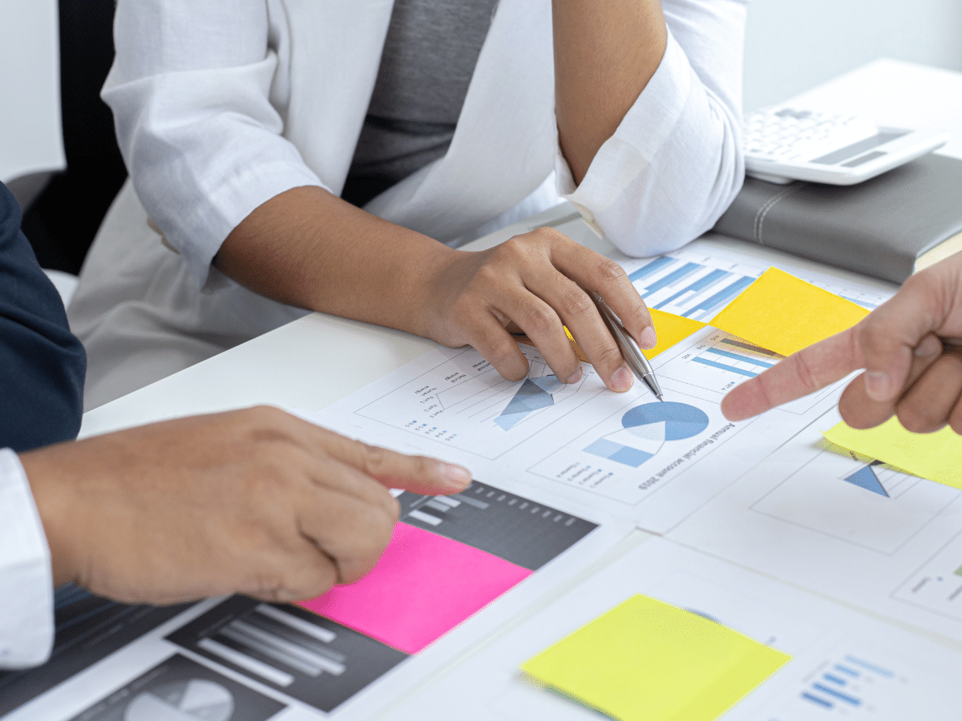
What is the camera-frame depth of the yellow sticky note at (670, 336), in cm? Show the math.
Edges: (642, 351), (706, 324)
Real size across the view ≈ 5.8 cm
Size in pixels = √((706 - 642)² + (351 - 324)²) = 69 px
Focal length ≈ 1030 px
Depth = focal length · real size / size in pixels = 1030 · 5.8 / 69 = 86.6 cm
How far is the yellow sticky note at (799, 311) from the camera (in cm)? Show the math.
Edges: (709, 323), (870, 311)
Real size across the view ≈ 13.3 cm
Size in pixels = √((870 - 709)² + (323 - 311)²) = 161 px
Depth = focal length · real size / size in pixels = 1030 · 13.3 / 161 = 85.1 cm
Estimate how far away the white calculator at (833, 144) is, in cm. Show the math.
Edges: (743, 138), (945, 143)
Real size across the view ≈ 21.2 cm
Size in pixels = √((945 - 743)² + (143 - 138)²) = 202 px
Depth = focal length · real size / size in pixels = 1030 · 21.2 / 202 = 108.1 cm
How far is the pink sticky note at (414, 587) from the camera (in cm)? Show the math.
Edges: (297, 603), (531, 570)
Real size across the view ≈ 12.9 cm
Size in pixels = √((531 - 297)² + (603 - 570)²) = 236 px
Depth = focal length · real size / size in pixels = 1030 · 12.9 / 236 = 56.3 cm
